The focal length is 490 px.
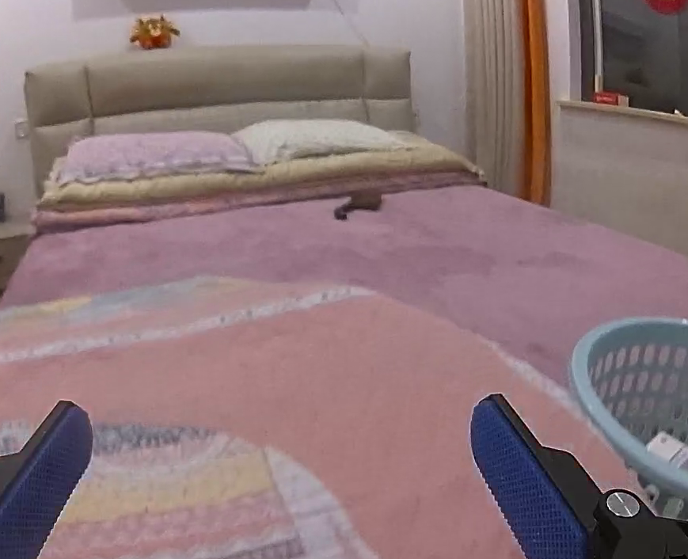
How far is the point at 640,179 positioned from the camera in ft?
6.058

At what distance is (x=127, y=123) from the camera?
1.863 meters

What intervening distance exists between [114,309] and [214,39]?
211.8cm

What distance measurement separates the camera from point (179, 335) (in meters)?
0.365

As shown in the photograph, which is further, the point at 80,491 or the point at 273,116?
the point at 273,116

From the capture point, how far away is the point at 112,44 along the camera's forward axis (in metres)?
1.907

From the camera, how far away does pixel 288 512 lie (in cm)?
21.9

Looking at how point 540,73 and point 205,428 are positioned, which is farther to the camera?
point 540,73

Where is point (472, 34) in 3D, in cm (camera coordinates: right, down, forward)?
(78.2, -140.8, 252.5)

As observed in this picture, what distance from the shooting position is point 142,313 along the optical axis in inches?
15.67

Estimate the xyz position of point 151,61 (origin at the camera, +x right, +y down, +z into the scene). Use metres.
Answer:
(-0.827, -0.968, 1.880)

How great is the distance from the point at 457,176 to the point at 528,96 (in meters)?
0.770

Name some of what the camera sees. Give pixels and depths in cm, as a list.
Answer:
- mauve plush cover [442,261]: 110.7 cm

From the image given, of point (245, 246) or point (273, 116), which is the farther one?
point (273, 116)

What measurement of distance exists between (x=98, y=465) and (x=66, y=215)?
4.518 ft

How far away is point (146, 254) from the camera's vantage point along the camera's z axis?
3.762 feet

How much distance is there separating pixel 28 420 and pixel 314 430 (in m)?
0.187

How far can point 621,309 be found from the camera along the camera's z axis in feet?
2.803
